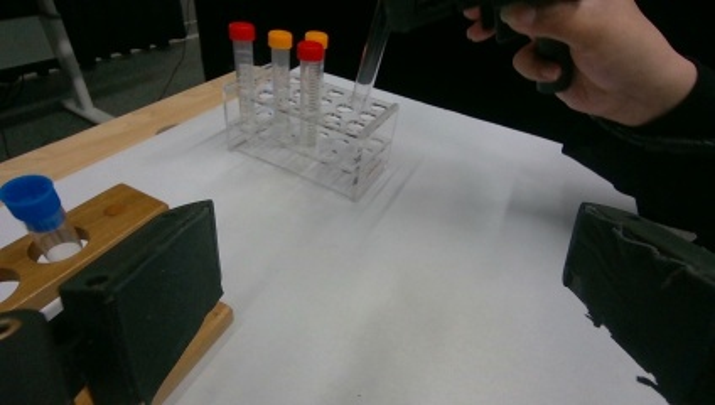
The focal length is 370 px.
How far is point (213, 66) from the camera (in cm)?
144.2
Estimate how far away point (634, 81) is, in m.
0.244
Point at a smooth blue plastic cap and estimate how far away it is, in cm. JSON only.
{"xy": [27, 194], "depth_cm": 13.7}
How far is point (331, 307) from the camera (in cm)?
25.6
